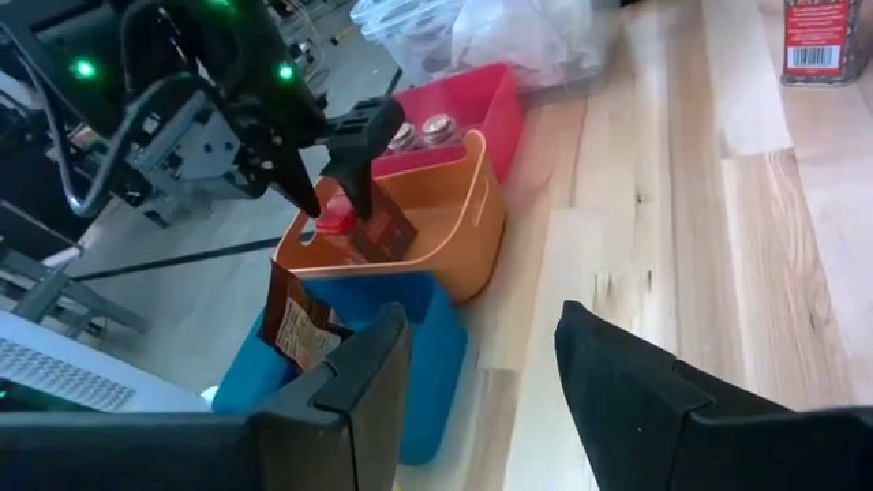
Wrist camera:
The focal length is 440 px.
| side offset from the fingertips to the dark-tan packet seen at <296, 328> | left 115 millimeters |
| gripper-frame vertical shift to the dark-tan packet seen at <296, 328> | down 107 millimeters |
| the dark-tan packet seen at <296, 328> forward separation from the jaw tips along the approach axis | 184 millimeters |
